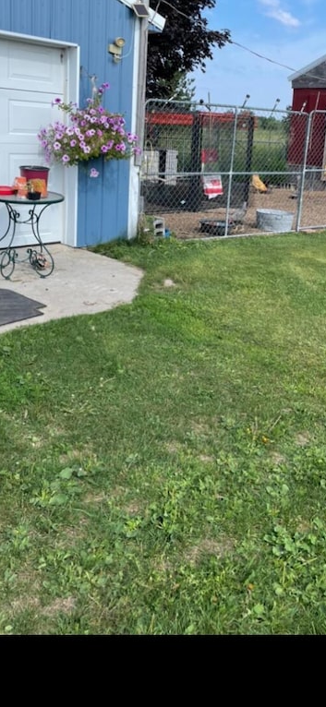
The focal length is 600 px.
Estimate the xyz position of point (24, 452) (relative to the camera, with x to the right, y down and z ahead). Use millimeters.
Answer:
(-579, 405, 2666)

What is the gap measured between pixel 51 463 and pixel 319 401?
4.72 feet

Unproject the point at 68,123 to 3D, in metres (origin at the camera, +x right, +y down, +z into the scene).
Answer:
(-0.95, -2.28, 5.77)

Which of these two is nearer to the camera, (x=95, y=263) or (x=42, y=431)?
(x=42, y=431)

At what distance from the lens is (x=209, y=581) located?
2.02 m

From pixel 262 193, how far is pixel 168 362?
9712 millimetres

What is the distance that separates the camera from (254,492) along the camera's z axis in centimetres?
246

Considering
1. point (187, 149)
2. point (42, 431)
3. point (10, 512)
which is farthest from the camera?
point (187, 149)

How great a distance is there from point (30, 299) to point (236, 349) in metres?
1.66

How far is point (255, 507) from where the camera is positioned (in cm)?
238

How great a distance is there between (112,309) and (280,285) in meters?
1.73

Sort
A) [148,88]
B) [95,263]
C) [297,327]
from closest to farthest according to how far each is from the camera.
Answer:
[297,327] < [95,263] < [148,88]

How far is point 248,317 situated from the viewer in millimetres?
4503

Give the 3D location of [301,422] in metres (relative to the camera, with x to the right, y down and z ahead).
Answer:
(0.67, 0.33, 3.03)

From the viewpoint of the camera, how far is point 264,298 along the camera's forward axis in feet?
16.4

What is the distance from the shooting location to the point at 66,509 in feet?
7.64

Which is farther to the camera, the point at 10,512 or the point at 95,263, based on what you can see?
the point at 95,263

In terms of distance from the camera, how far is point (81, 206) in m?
6.18

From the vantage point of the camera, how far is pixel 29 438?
2769 millimetres

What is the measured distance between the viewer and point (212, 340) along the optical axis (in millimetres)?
3988

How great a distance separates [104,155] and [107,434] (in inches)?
156

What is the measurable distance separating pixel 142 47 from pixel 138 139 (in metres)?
1.00

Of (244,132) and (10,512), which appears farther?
(244,132)
